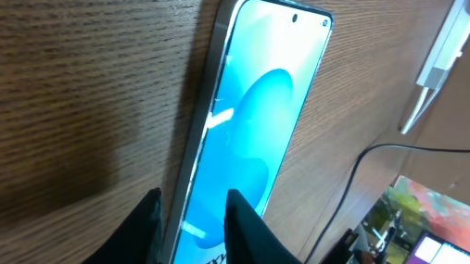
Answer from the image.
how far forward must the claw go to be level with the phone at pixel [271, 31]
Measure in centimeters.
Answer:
3.8
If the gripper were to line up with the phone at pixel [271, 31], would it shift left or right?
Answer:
right
